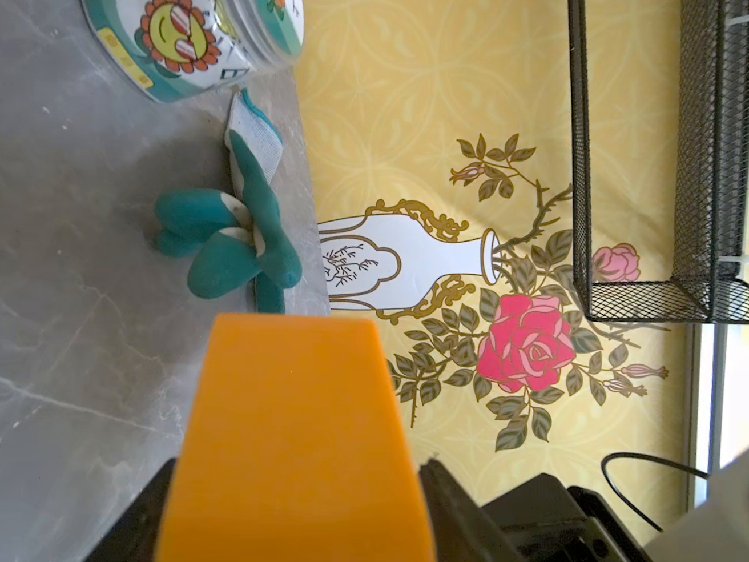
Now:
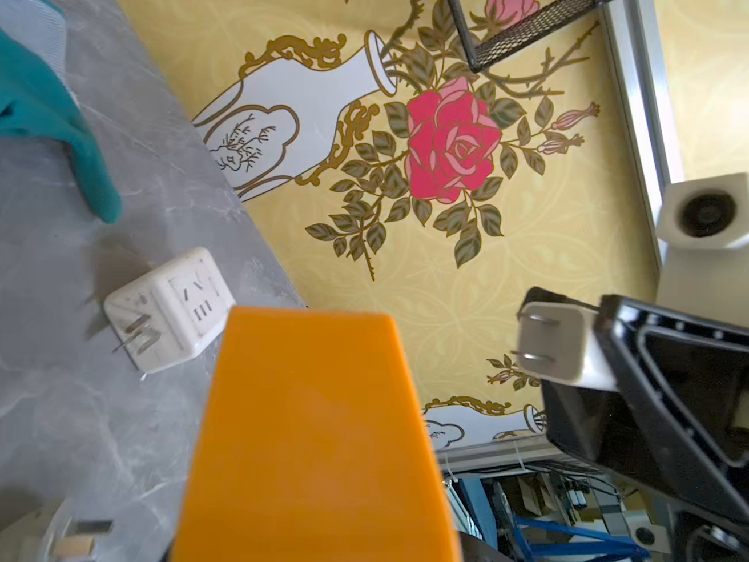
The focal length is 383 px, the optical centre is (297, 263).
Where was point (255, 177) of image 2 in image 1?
[342, 294]
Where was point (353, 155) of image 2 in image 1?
[437, 315]
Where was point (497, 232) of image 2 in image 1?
[543, 436]
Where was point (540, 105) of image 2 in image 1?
[617, 348]
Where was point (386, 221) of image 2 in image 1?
[444, 382]
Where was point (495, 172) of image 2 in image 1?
[559, 384]
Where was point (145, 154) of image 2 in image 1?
hidden
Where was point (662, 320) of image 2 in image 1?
moved
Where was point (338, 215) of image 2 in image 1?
[402, 357]
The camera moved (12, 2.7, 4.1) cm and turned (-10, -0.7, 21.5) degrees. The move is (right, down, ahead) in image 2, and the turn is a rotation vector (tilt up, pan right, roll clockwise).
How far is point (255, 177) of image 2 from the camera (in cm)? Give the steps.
Same point in image 1: (342, 294)
Lens distortion: small
With the camera's turn undone = (342, 294) rotated by (10, 0.7, -21.5) degrees = (343, 209)
Disparity in x = 343 − 255 = 88 px
Pixels from centre = 343 − 297 = 46 px
Depth = (focal length × move right − pixels from centre × move ahead) / disparity = (383 × 12 − 46 × 4.1) / 88 = (4596 − 188.6) / 88 = 4407.4 / 88 = 50.1 cm
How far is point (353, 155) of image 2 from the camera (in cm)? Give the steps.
Same point in image 1: (437, 315)
Lens distortion: small
With the camera's turn undone = (437, 315) rotated by (10, 0.7, -21.5) degrees = (440, 193)
Disparity in x = 440 − 353 = 87 px
Pixels from centre = 440 − 297 = 143 px
Depth = (focal length × move right − pixels from centre × move ahead) / disparity = (383 × 12 − 143 × 4.1) / 87 = (4596 − 586.3) / 87 = 4009.7 / 87 = 46.1 cm
